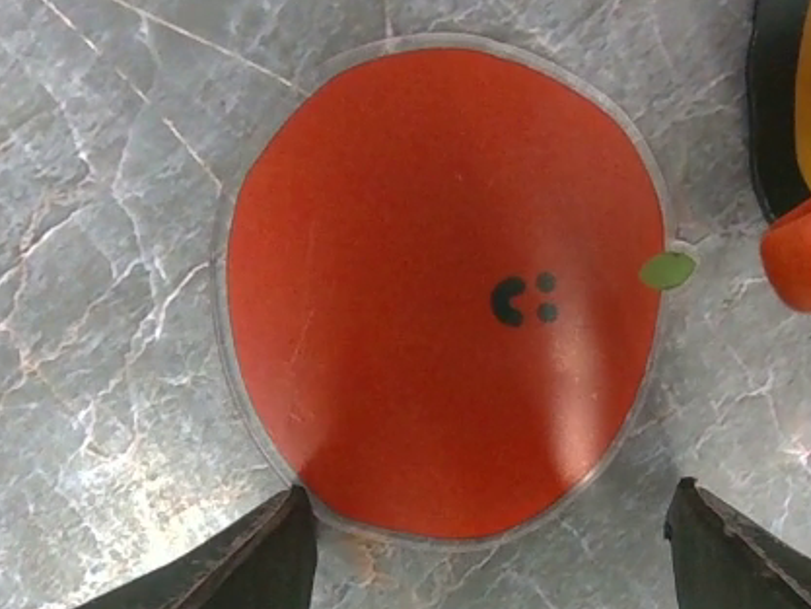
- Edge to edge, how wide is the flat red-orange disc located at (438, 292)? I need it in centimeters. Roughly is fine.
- Approximately 8cm.
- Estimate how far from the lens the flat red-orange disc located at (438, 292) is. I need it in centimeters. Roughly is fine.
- Approximately 15cm.
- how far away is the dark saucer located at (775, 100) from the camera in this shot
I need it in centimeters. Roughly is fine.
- Approximately 15cm.
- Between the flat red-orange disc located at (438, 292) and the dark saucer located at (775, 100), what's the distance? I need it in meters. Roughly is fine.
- Approximately 0.07m.
